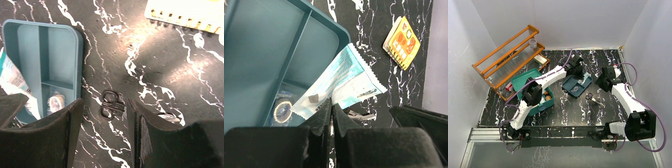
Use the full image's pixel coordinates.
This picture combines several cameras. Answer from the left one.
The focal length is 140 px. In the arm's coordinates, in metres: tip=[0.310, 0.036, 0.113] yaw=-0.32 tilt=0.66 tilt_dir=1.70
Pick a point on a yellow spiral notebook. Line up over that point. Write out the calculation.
Yellow spiral notebook: pixel (186, 14)
Going straight down, the gripper lands at: (124, 79)
Offset right in the picture: about 0.082 m
Offset up in the picture: about 0.099 m
Picture right, in the arm's axes = (cos(yaw), sin(yaw)) = (cos(-0.32), sin(-0.32)) = (0.949, -0.315)
Picture up, in the arm's axes = (-sin(yaw), cos(yaw)) = (0.315, 0.949)
Move = offset right * picture right + offset up * picture up = 0.082 * (0.949, -0.315) + 0.099 * (0.315, 0.949) = (0.109, 0.068) m
Target = tip + move = (0.310, 0.036) + (0.109, 0.068) = (0.419, 0.104) m
Length of the move = sqrt(0.109^2 + 0.068^2) = 0.128 m
Already lined up (within 0.02 m)? 0.128 >= 0.02, so no
